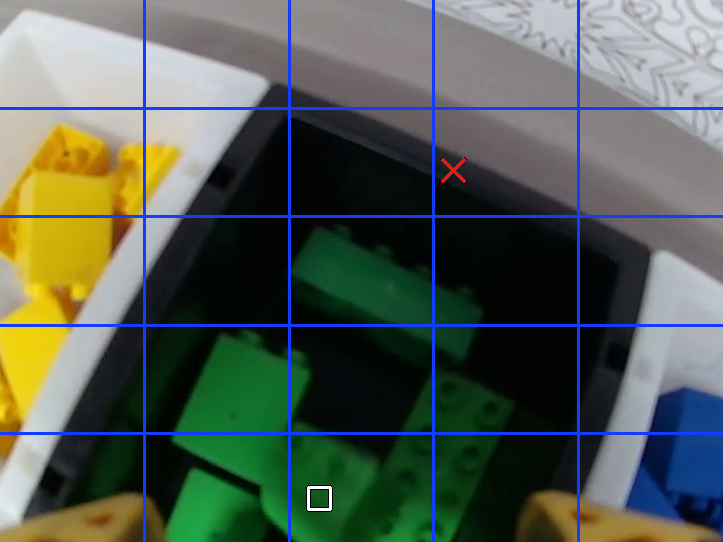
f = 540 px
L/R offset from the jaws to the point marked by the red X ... right: 2.6 centimetres
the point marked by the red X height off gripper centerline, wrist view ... up: 4.3 centimetres
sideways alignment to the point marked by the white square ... left: 1.0 centimetres
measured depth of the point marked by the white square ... 14.9 centimetres
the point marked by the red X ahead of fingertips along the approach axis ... 7.7 centimetres
